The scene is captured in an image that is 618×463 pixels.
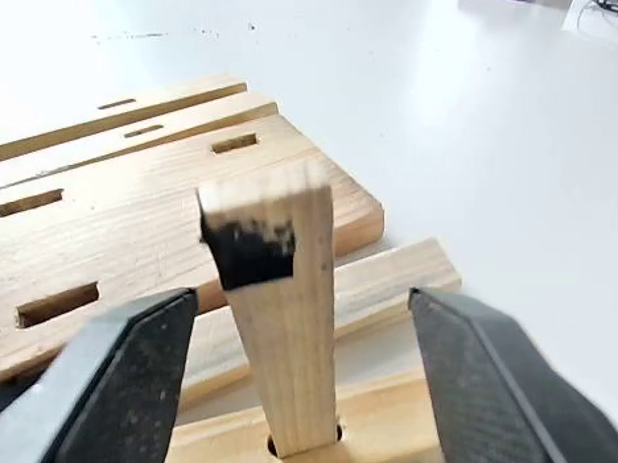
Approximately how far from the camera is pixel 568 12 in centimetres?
55.1

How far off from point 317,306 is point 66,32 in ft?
1.713

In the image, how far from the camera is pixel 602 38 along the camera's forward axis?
1.600 feet

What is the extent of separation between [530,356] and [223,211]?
0.057 metres

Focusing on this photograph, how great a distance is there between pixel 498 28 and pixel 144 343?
571 millimetres

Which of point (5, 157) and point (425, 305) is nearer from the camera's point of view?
point (425, 305)

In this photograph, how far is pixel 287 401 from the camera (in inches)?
4.32

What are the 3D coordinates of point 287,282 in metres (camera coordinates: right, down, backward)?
(-0.005, 0.011, -0.084)

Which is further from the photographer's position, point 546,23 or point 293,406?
point 546,23

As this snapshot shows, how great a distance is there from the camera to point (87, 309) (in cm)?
17.2

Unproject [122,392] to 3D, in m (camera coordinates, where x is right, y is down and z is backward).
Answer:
(-0.031, 0.026, -0.064)

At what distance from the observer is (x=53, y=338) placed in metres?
0.162

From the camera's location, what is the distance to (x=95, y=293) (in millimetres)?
184

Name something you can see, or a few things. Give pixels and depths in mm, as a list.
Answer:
- short crossbar [280, 319]: 90 mm

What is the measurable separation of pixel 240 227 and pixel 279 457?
0.319 feet

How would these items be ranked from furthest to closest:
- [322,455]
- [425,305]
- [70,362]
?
[322,455] > [425,305] > [70,362]

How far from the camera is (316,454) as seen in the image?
134 millimetres

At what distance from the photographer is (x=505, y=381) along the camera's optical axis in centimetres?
5.7
